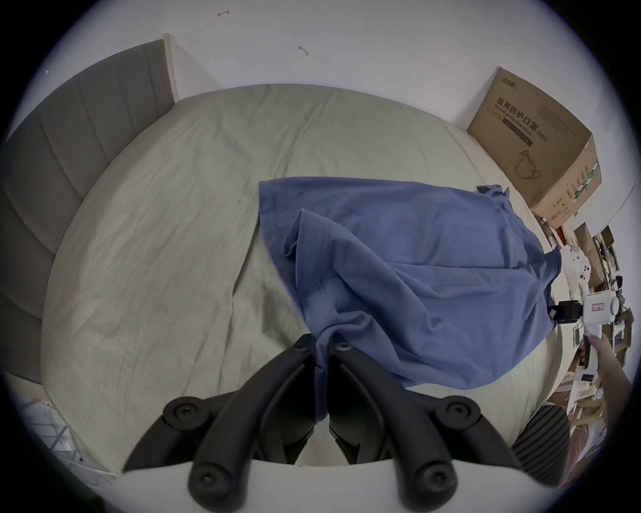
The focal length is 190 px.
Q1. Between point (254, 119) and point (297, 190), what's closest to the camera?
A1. point (297, 190)

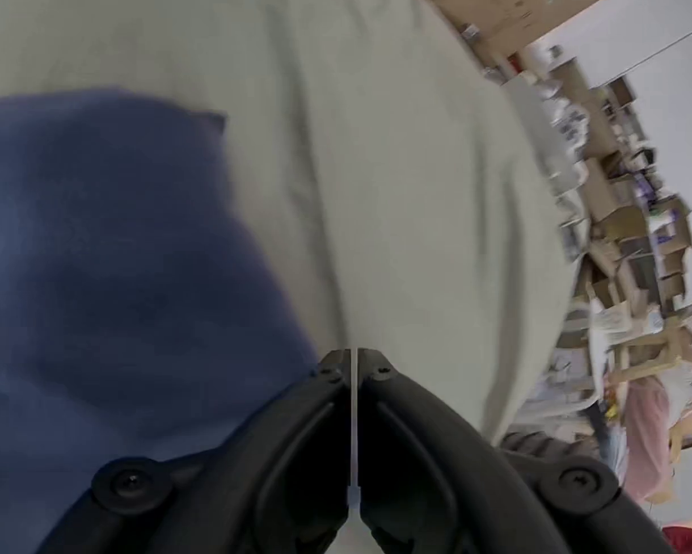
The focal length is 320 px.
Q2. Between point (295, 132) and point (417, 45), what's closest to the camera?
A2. point (295, 132)

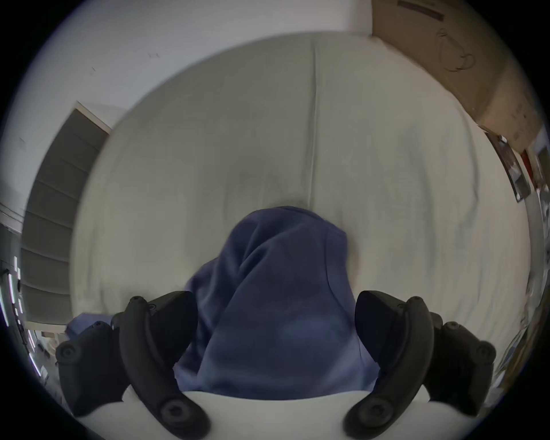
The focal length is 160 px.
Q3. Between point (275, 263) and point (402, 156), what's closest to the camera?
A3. point (275, 263)

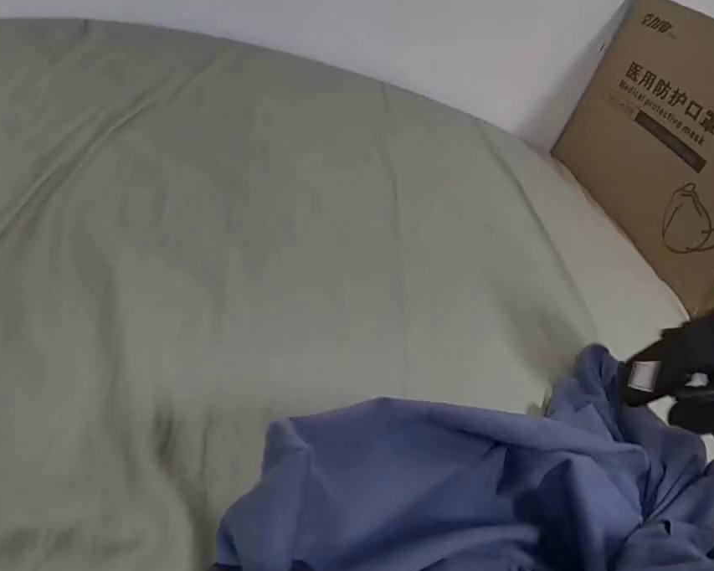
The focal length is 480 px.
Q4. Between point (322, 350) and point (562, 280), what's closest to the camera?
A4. point (322, 350)

